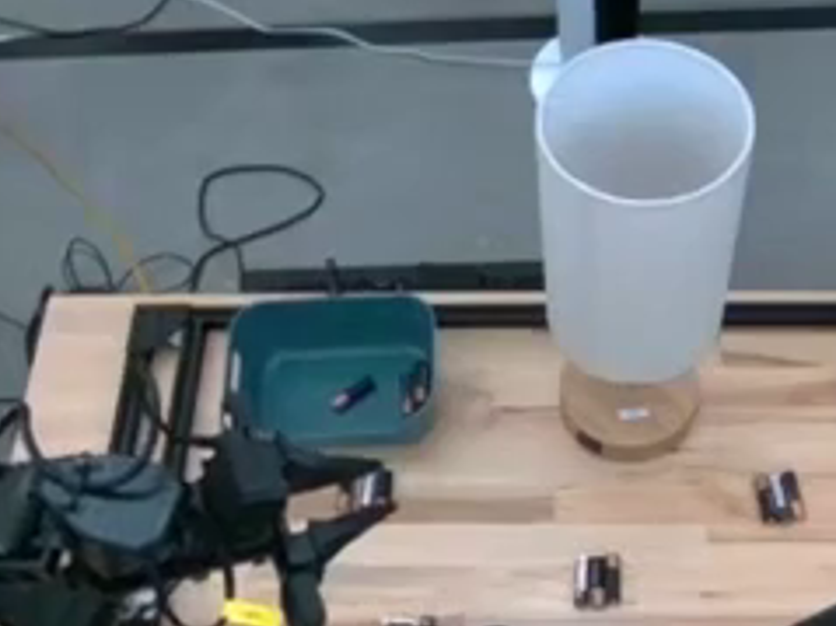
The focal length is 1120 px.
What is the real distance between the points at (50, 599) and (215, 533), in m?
0.25
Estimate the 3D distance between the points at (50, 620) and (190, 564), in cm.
23.3
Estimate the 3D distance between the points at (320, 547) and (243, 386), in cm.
13.0
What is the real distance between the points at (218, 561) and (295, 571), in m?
0.06
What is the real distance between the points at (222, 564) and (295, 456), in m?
0.09
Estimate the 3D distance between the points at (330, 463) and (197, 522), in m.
0.10
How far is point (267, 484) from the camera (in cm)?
70.3
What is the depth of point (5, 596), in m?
0.88
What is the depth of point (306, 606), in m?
0.73
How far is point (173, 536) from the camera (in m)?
0.72
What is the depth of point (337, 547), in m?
0.80
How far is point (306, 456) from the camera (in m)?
0.79
